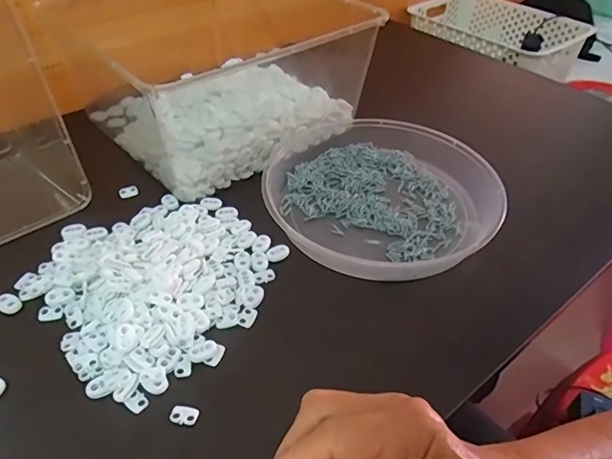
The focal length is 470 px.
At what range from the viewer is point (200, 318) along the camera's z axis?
1.241ft

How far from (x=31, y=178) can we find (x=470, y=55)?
2.342 feet

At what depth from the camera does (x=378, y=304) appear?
42.0cm

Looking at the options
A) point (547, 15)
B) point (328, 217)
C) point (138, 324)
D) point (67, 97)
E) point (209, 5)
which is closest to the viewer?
point (138, 324)

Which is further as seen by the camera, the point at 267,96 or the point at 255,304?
the point at 267,96

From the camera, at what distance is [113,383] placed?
1.105ft

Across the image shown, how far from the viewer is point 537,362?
1.203 metres

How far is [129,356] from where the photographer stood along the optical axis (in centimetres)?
35.2

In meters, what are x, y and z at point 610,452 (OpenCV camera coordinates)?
(0.174, 0.127, 0.271)

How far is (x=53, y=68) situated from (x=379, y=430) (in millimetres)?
590

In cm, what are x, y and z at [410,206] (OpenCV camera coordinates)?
(11.0, -2.4, 49.8)

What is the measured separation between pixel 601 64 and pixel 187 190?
0.995 metres

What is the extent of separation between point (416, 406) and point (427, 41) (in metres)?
0.804

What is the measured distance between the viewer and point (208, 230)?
0.457 metres

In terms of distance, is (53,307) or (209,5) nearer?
(53,307)

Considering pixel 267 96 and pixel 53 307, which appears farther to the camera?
pixel 267 96

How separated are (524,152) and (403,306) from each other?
0.525 meters

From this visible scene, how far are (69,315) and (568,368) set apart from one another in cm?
120.0

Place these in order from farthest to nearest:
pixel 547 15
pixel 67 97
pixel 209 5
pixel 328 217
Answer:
pixel 547 15
pixel 209 5
pixel 67 97
pixel 328 217

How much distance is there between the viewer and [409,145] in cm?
56.4

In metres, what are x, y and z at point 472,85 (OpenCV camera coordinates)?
(0.290, -0.251, 0.825)

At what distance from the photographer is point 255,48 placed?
786 millimetres

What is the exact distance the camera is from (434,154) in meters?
0.548
